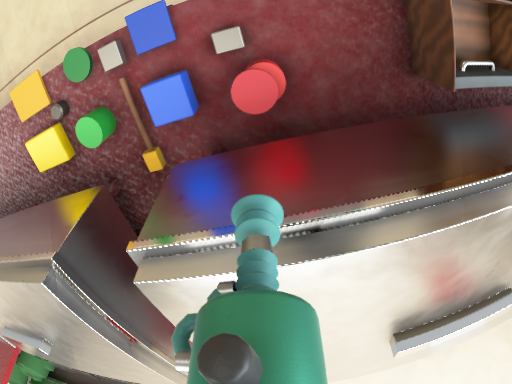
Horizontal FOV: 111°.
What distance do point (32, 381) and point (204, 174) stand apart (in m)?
4.586

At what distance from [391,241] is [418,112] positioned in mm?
406

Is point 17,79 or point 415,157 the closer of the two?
point 415,157

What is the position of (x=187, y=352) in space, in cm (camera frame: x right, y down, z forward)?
(-2.2, 5.1, 7.1)

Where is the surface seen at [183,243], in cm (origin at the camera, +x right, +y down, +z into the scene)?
(-7.4, 5.3, 26.0)

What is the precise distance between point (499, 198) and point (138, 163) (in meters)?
0.640

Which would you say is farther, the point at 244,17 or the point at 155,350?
the point at 155,350

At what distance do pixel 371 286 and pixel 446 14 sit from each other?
39.6cm

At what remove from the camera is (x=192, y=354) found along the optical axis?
6.1 centimetres

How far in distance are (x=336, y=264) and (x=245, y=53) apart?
0.379 m

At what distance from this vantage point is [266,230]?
10.9 centimetres

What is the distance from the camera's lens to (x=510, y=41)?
0.280m

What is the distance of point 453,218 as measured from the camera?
8.17 inches

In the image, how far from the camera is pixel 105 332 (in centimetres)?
37.0

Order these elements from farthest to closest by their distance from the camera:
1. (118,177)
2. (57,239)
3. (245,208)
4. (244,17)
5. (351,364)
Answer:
(118,177)
(351,364)
(244,17)
(57,239)
(245,208)

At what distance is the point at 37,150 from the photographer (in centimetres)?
48.1

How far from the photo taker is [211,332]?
61mm

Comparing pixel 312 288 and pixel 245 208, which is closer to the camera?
pixel 245 208

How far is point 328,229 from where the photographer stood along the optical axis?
247mm

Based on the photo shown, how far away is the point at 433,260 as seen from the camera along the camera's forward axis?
0.753ft

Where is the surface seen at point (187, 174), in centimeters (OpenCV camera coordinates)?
(-10.5, -2.7, 39.3)

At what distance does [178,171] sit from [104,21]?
3.733 feet

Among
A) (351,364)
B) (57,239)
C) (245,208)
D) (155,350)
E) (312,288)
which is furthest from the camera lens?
(155,350)
